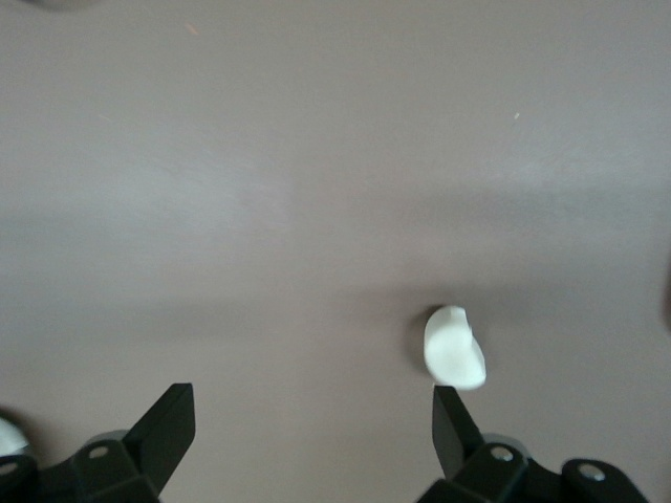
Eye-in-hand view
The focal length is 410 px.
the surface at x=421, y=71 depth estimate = 0.327 meters
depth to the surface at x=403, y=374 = 0.361 meters
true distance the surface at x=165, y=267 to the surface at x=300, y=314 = 0.125 meters
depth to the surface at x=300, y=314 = 0.356 meters
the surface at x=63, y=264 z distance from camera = 0.355 meters
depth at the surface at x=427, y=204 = 0.341 meters
